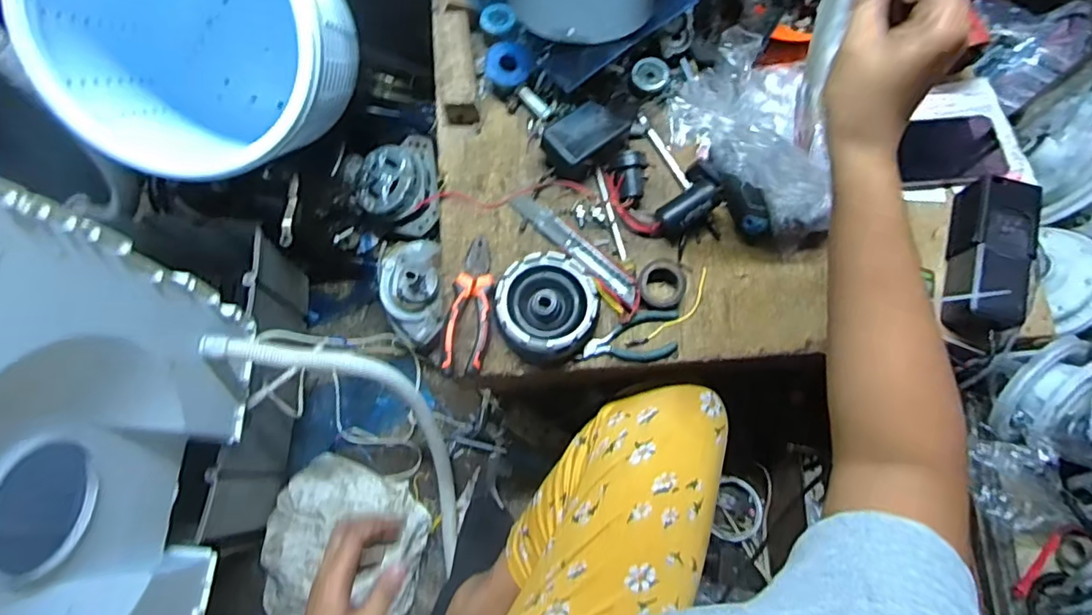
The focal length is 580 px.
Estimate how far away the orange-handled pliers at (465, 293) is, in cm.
60.8
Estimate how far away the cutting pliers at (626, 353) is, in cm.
59.9
